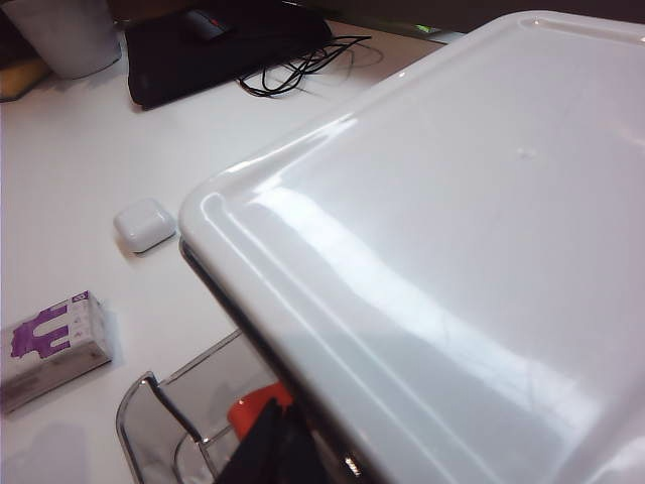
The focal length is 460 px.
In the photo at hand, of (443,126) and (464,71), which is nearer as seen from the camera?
(443,126)

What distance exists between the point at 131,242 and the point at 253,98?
0.896 feet

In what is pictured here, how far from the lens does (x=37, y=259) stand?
16.36 inches

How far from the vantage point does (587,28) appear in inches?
6.94

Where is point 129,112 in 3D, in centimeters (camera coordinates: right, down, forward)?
(-26.9, -17.3, 62.4)

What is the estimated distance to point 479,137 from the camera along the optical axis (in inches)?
5.73

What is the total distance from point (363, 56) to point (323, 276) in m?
0.543

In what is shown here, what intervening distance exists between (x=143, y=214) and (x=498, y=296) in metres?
0.353

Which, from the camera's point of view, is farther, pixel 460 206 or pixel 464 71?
pixel 464 71

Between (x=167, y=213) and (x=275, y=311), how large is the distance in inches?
12.68

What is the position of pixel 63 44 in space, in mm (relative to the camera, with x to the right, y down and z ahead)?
(-422, -312, 733)

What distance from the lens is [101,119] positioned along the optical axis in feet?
2.056

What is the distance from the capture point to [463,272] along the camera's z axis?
0.113m

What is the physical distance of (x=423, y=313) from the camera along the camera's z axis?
107 millimetres

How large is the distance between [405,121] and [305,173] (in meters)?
0.041

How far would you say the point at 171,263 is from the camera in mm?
374

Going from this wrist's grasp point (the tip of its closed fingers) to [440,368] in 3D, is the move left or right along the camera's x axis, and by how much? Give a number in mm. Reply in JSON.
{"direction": "right", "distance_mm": 33}

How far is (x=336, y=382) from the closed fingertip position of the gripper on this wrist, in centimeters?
1.3

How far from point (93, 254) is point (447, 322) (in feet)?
1.245

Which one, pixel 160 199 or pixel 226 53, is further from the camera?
pixel 226 53

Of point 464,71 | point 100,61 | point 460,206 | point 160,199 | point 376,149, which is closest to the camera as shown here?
point 460,206

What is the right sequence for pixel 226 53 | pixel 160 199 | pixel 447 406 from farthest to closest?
1. pixel 226 53
2. pixel 160 199
3. pixel 447 406

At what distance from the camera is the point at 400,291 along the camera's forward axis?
111mm

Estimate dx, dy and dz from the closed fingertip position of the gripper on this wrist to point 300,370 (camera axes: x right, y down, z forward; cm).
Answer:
(0.3, -0.9, 0.4)

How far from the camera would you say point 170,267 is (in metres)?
0.370

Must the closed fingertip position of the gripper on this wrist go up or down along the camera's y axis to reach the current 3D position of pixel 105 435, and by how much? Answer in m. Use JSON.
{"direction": "down", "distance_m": 0.078}

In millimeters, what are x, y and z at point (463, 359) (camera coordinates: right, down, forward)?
(29, 26, 99)
